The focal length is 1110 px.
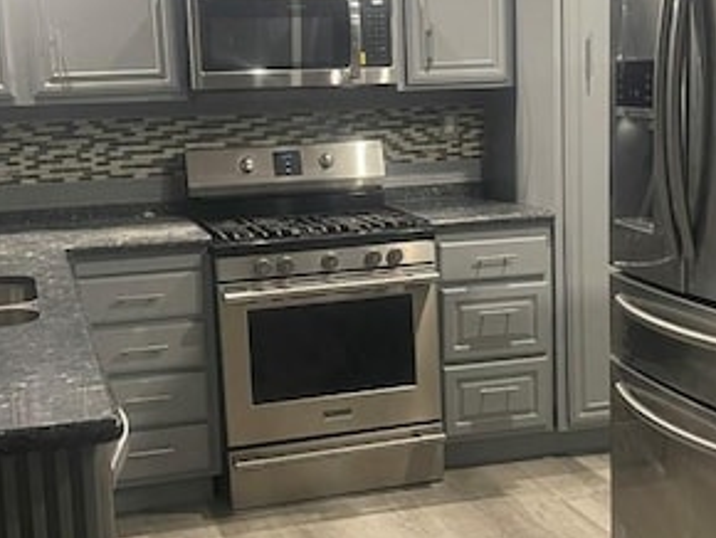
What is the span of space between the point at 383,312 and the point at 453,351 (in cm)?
34

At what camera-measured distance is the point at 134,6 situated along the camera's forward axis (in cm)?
370

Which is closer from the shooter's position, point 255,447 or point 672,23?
point 672,23

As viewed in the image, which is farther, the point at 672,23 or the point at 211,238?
the point at 211,238

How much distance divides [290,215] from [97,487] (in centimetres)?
253

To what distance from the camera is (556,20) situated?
3793 millimetres

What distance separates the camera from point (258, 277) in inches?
140

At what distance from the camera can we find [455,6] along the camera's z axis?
3.99 meters

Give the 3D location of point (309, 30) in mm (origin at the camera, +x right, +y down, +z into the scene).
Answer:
(-164, -815, 3799)

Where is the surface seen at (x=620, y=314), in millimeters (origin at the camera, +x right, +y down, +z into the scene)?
(689, 119, 2915)

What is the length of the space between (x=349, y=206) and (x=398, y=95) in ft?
1.58

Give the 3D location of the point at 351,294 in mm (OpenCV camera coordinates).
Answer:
(-20, 85, 3658)

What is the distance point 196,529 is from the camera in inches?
140

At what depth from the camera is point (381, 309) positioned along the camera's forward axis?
372cm

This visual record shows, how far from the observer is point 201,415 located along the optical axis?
365cm

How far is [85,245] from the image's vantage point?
11.2ft

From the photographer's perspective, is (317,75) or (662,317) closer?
(662,317)

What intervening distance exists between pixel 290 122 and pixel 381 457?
51.5 inches

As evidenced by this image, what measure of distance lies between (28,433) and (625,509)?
1919 mm

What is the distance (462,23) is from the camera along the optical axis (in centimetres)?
401

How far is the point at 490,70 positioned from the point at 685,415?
182 cm
